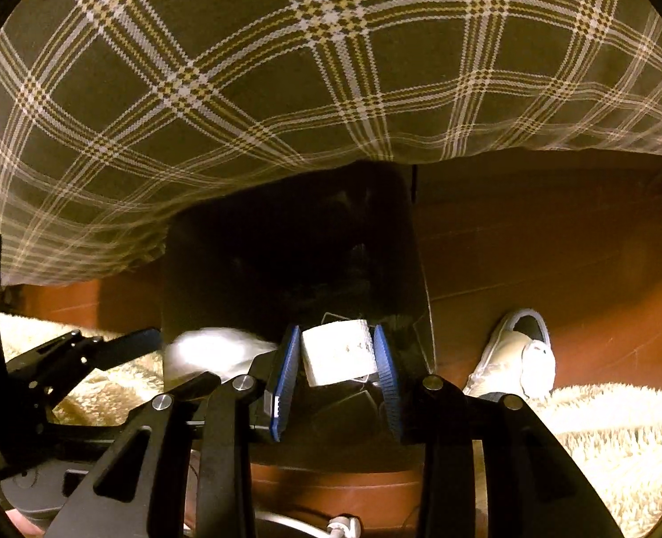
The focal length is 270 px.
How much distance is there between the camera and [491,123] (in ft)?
0.290

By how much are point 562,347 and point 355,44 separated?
424mm

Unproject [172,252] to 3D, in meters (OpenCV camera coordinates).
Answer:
(-0.130, -0.014, 0.198)

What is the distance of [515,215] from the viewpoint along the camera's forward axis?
12.97 inches

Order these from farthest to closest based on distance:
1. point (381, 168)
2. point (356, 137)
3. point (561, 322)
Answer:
point (561, 322) → point (381, 168) → point (356, 137)

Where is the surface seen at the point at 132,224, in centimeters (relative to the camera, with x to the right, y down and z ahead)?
(-12.5, -2.8, 13.8)

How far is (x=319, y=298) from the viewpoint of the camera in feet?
1.048

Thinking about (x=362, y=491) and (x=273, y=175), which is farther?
(x=362, y=491)

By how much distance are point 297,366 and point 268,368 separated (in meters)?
0.019

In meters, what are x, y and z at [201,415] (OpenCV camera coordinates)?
(-0.040, 0.045, 0.068)

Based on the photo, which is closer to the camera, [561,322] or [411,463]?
[411,463]

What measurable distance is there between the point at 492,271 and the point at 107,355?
41.3 centimetres

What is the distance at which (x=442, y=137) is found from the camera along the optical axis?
3.98 inches

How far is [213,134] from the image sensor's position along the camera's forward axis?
7.6cm

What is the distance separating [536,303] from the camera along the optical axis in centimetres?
29.7

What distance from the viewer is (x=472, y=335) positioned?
1.021ft

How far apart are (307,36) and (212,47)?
0.071 ft

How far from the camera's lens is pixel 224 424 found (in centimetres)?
5.9

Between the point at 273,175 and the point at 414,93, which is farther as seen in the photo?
the point at 273,175

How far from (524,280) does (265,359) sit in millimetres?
358

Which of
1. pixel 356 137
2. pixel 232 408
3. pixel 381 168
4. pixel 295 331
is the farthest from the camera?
pixel 381 168

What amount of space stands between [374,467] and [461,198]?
35.6 cm

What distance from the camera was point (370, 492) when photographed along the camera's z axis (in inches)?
12.22
